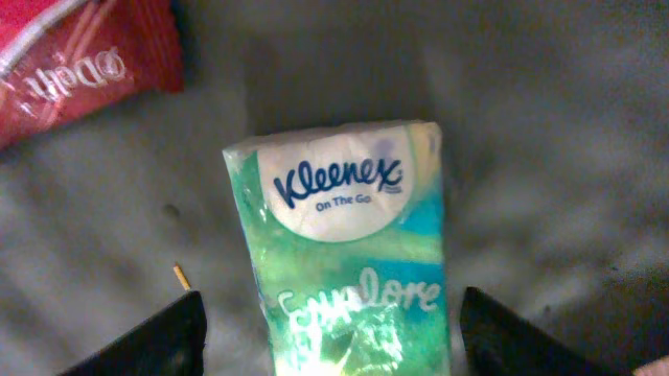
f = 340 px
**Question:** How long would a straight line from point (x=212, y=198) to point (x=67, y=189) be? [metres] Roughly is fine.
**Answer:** 0.04 m

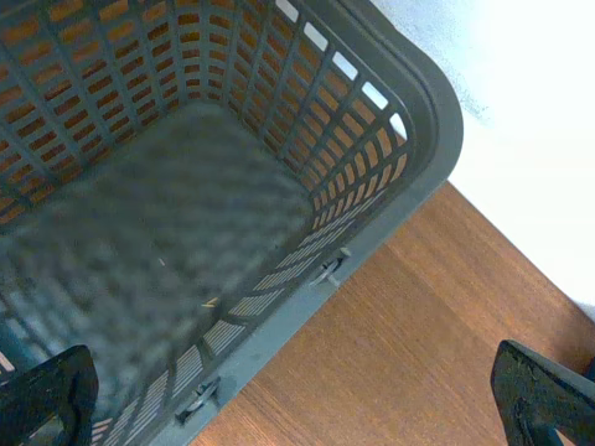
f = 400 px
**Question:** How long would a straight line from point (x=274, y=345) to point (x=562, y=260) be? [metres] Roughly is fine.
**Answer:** 0.51 m

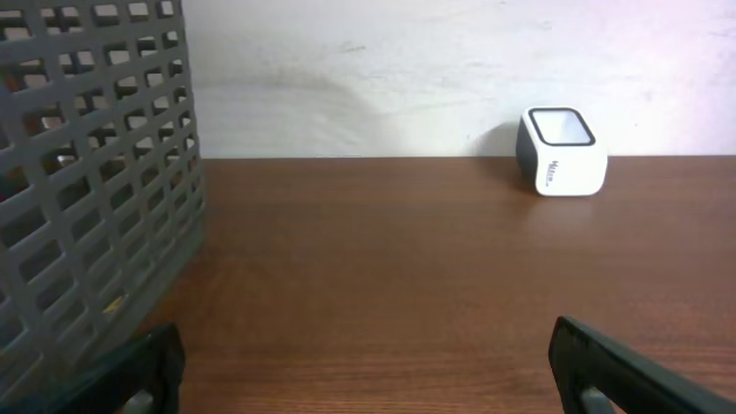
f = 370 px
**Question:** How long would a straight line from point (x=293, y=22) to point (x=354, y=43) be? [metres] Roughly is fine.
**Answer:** 0.09 m

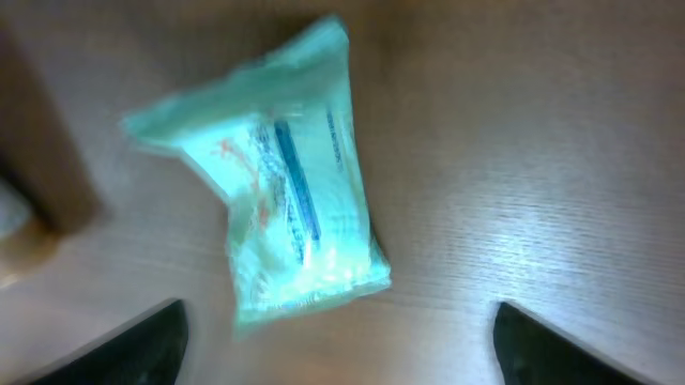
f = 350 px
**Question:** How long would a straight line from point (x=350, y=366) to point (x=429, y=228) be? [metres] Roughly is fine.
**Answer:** 0.13 m

